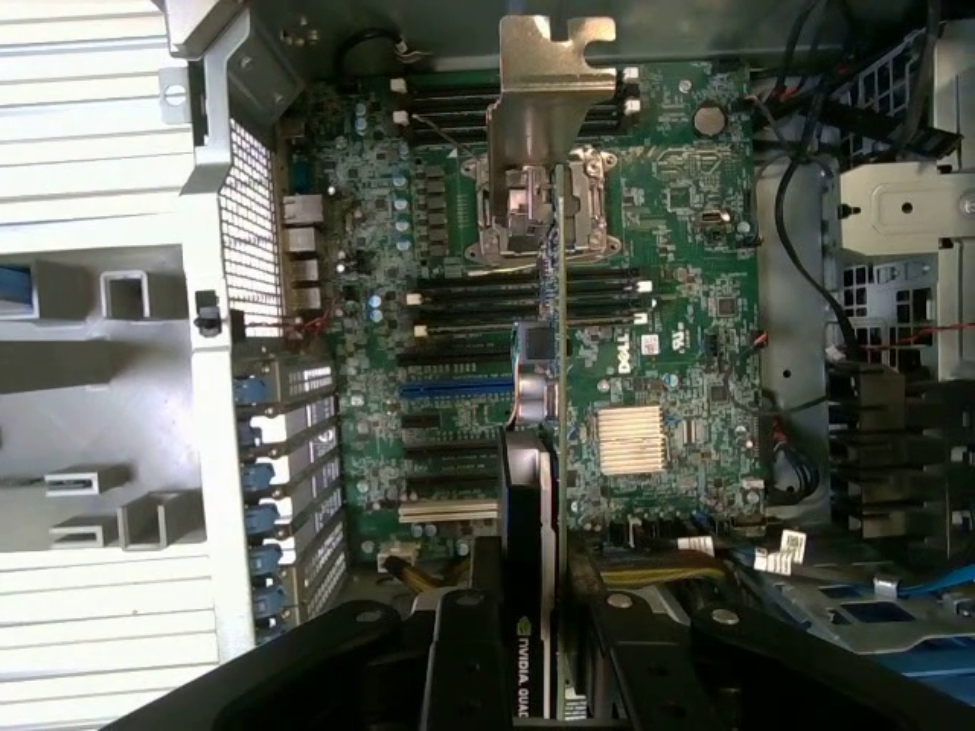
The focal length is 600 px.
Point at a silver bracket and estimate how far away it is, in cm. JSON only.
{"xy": [899, 206], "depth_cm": 31.7}
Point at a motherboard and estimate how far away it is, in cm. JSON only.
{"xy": [428, 320], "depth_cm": 39.0}
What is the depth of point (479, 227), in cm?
39.1
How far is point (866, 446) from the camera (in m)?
0.33
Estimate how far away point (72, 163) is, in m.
0.41
